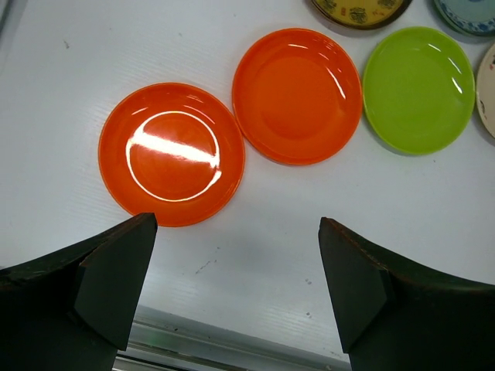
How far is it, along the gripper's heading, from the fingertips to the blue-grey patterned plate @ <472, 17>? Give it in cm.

~32.9 cm

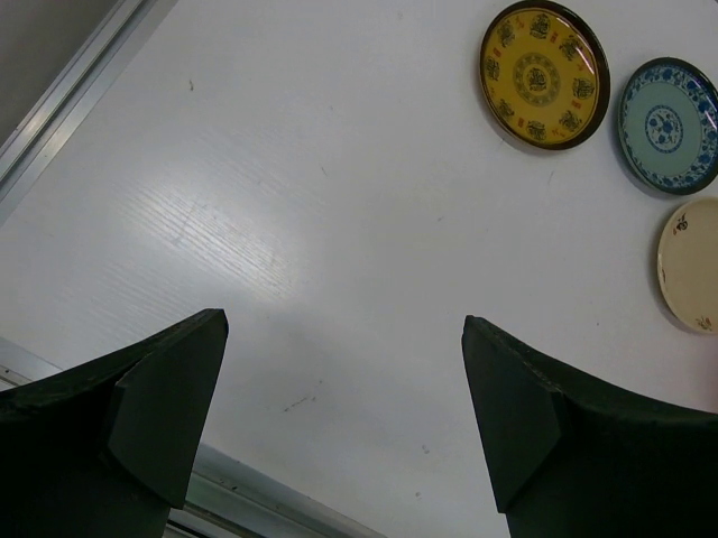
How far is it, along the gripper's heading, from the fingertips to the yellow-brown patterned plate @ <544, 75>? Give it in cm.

~35.7 cm

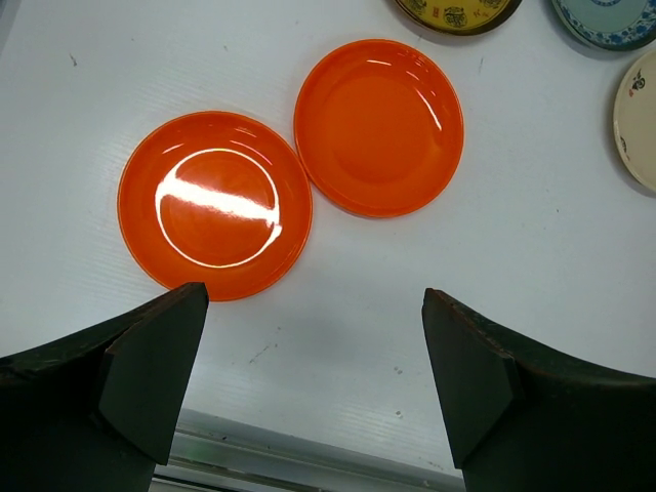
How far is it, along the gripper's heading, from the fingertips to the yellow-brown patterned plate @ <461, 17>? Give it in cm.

~31.4 cm

